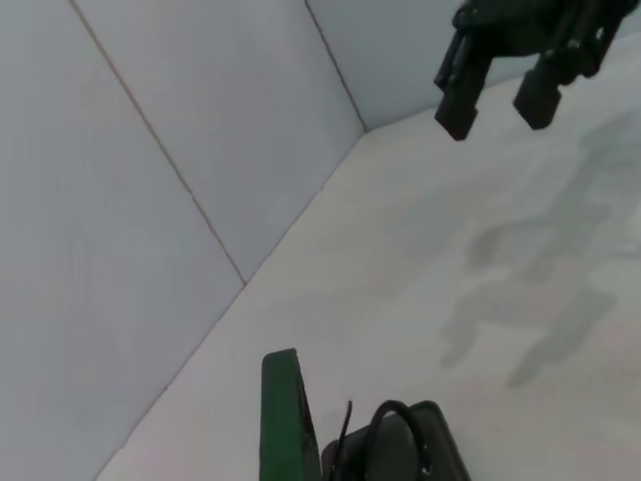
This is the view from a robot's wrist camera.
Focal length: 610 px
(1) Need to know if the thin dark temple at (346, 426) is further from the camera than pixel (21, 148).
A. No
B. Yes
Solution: A
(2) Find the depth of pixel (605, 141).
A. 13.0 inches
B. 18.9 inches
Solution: B
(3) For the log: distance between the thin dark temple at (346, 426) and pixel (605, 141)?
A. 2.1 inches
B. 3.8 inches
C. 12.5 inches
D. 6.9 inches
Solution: C
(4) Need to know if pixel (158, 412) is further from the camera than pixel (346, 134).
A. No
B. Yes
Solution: A
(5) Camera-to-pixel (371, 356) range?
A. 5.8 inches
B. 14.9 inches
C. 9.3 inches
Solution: B
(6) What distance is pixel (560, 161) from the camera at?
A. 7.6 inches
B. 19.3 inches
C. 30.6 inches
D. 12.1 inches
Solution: B
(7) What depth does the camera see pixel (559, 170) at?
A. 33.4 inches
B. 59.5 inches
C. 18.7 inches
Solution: C
